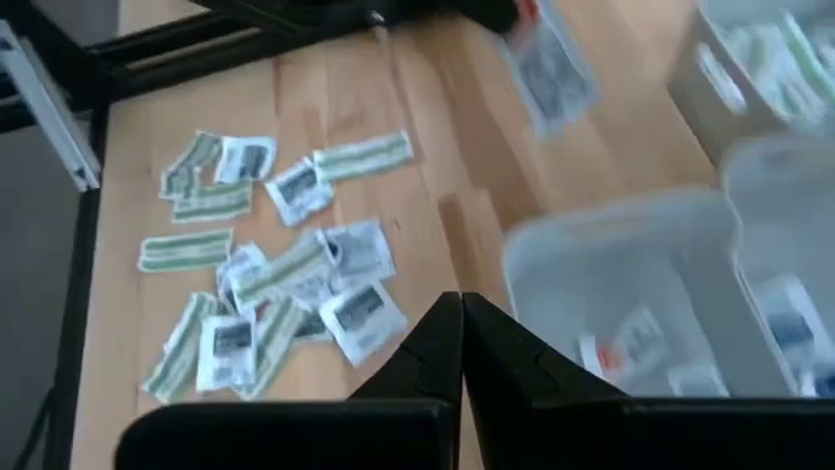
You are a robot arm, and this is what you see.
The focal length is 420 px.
The distance between the lens and the small white packet at pixel (363, 319) is 13in.
Edge to edge, the small white packet at pixel (363, 319) spans 2in.
